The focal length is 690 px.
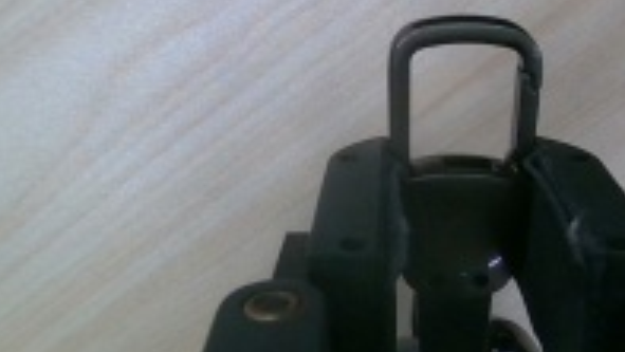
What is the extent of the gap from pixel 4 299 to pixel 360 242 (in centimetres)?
13.4

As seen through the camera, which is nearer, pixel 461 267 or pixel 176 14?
pixel 461 267

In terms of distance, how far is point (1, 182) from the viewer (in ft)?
0.583

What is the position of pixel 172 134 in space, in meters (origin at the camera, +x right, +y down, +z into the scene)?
(-0.033, -0.010, 0.173)

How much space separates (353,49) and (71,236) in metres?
0.084

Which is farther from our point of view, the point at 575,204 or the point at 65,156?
the point at 65,156

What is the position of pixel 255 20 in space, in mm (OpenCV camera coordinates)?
(-13, -37, 167)

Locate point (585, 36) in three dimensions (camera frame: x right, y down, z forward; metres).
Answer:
(0.068, -0.035, 0.163)

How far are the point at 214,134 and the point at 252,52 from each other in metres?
0.022

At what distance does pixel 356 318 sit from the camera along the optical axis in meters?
0.077

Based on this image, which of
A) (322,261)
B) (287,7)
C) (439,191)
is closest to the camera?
(322,261)

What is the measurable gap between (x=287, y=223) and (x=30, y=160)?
0.064 meters

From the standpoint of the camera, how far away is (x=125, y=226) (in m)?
0.178

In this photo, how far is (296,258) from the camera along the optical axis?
0.087 metres

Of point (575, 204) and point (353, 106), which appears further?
point (353, 106)

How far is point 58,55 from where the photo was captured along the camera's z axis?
17.1cm

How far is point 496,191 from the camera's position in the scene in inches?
4.19

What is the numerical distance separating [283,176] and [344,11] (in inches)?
1.70

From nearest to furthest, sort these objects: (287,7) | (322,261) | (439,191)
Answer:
(322,261)
(439,191)
(287,7)

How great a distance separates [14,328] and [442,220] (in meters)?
0.125

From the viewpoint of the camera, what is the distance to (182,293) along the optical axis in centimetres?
18.0

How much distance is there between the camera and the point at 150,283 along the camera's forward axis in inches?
7.10

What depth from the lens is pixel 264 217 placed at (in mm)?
176
